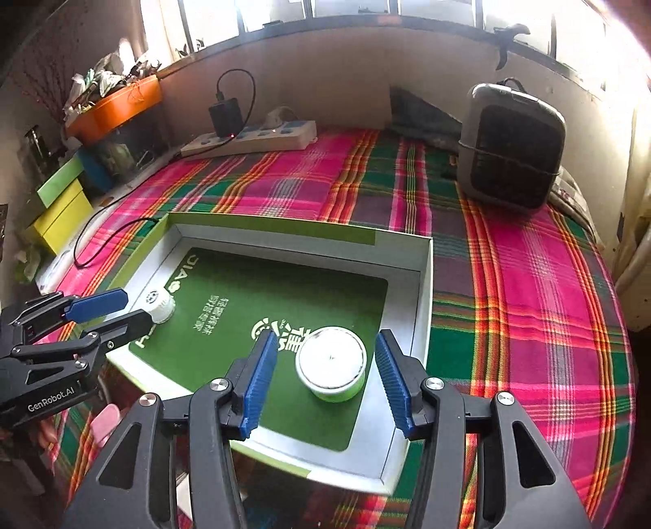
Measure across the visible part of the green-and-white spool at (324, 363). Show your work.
Physical size ≈ 3.3 cm
Opposite edges: (295, 361), (365, 366)
Size in the image = √((365 - 295)² + (366 - 361)²) = 70 px
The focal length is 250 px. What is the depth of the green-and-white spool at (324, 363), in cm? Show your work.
Distance = focal length × physical size / size in the image = 250 × 3.3 / 70 = 11.8 cm
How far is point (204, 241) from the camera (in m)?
0.224
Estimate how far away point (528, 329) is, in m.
0.136
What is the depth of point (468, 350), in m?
0.137
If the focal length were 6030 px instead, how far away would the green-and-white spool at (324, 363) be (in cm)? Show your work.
Distance = focal length × physical size / size in the image = 6030 × 3.3 / 70 = 284.3 cm
